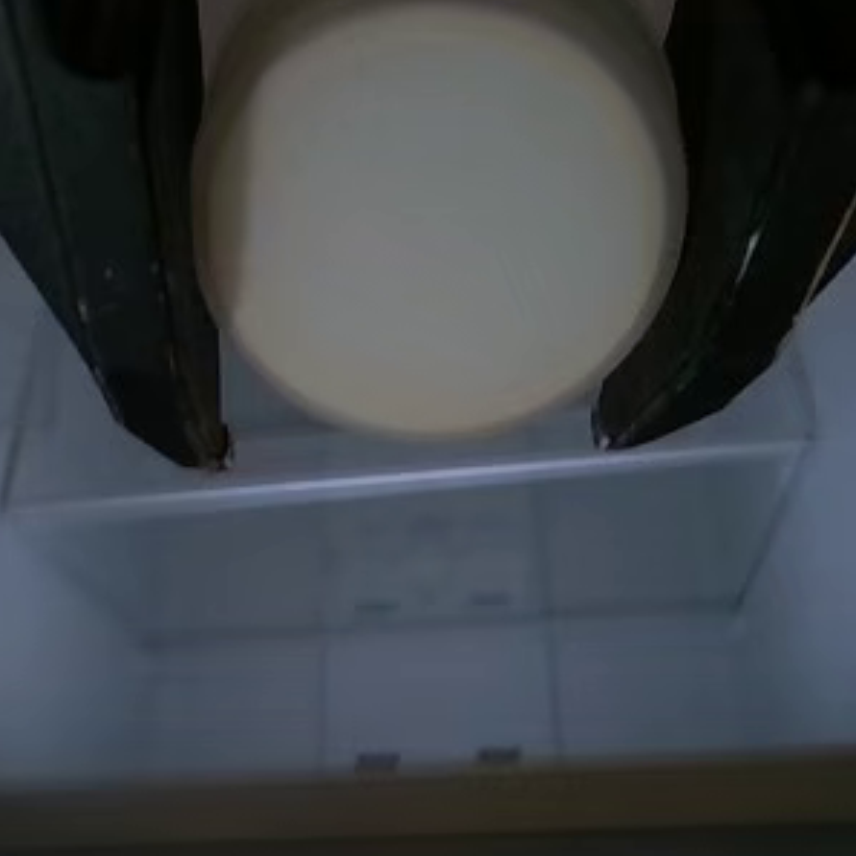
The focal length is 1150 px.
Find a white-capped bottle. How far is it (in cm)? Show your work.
Pixel: (439, 165)
Edge pixels: (194, 159), (681, 159)
Span in the image = 681 - 194 = 487 px
Physical span ~ 3.3 cm
Distance from the camera = focal length * physical span / span in the image = 1150 * 3.3 / 487 = 7.8 cm
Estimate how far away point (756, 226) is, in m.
0.076
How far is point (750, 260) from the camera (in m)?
0.078
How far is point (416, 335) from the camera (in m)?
0.085
